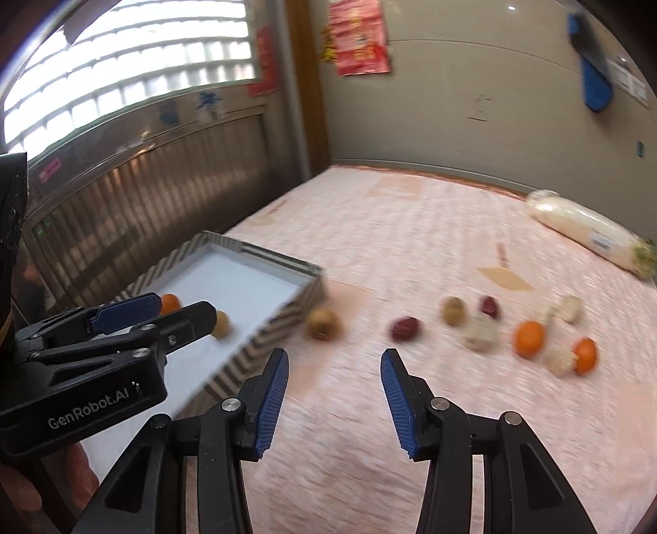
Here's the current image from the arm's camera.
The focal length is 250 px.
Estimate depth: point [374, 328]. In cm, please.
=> 22.1 cm.
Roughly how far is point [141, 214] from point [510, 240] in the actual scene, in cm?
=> 63.3 cm.
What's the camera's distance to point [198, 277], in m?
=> 0.309 m.
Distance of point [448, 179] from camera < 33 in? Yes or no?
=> Yes.
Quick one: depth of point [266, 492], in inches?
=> 4.9 in.
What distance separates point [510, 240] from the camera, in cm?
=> 30.4 cm.
